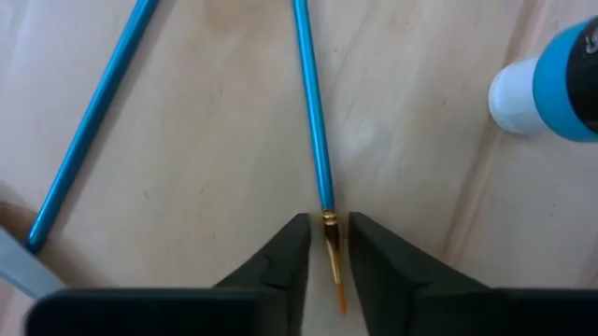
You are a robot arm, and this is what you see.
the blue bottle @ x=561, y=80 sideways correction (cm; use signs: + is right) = +5.0
